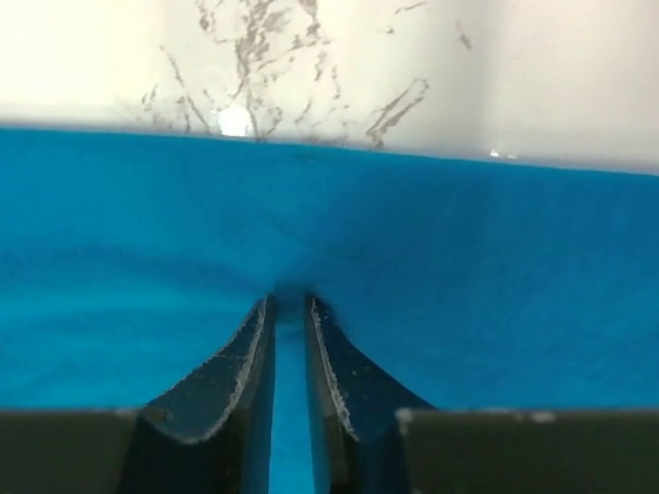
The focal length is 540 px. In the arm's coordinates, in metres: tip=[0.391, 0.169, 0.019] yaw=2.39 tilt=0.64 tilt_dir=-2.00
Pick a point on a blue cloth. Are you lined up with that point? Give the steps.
Blue cloth: at (43, 267)
Going straight down, the gripper lands at: (292, 306)
Error right in the picture: about -0.080 m
Error up in the picture: about 0.007 m
Picture right, in the arm's axes = (cos(yaw), sin(yaw)) = (cos(2.39), sin(2.39)) = (-0.731, 0.683)
Picture up, in the arm's axes = (-sin(yaw), cos(yaw)) = (-0.683, -0.731)
Move = error right * picture right + error up * picture up = -0.080 * (-0.731, 0.683) + 0.007 * (-0.683, -0.731) = (0.054, -0.060) m
New position = tip + move = (0.391, 0.169) + (0.054, -0.060) = (0.445, 0.109) m
Length of the move = sqrt(0.054^2 + (-0.060)^2) = 0.081 m
Lined up (within 0.02 m)? 0.081 >= 0.02, so no
